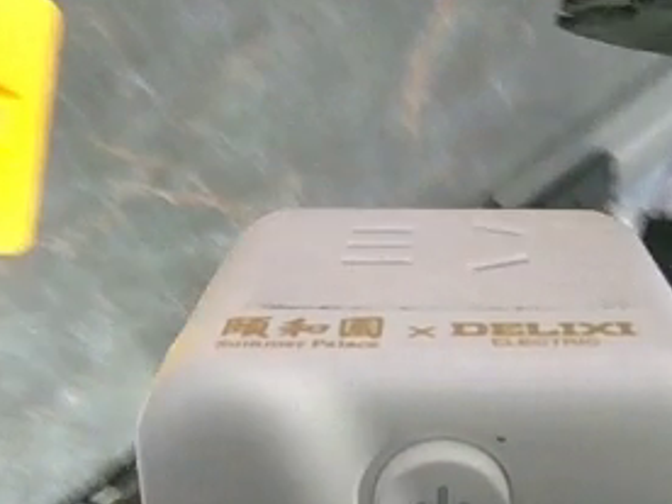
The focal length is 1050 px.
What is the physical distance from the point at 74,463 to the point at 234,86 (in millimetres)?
152

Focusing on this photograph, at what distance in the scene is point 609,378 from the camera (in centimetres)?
9.1

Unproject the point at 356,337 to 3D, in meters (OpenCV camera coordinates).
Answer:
(0.002, 0.008, 0.097)

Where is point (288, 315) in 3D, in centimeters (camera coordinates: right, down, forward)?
(-0.4, 0.6, 10.4)

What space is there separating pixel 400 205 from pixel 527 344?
0.41 metres

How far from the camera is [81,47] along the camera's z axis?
0.36 meters

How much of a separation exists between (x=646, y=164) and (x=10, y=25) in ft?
1.72

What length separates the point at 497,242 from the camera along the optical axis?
0.13m

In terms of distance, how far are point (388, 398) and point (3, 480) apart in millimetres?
305

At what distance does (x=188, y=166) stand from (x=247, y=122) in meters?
0.03

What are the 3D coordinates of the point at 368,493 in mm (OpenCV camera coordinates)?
(3, 22, 93)

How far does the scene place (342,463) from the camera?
3.67 inches

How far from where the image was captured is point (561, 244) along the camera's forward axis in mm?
125

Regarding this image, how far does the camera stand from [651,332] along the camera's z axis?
9.7cm

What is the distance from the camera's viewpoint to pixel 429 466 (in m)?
0.09

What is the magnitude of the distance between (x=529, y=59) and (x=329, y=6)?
16.1 centimetres

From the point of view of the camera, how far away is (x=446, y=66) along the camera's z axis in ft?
1.67

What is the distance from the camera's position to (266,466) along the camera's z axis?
0.308ft
